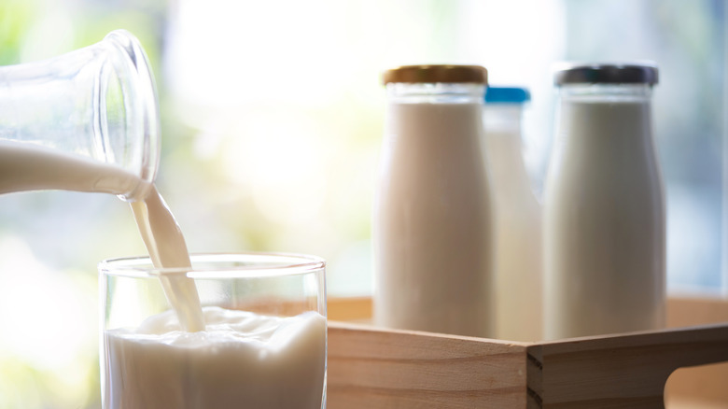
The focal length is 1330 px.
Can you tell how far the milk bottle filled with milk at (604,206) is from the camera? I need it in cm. 62.8 cm
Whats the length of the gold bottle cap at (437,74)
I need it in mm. 47 mm
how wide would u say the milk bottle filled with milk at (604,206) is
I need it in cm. 5.7 cm
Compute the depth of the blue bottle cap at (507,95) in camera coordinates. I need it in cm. 67.8 cm
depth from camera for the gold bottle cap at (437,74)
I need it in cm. 60.5 cm
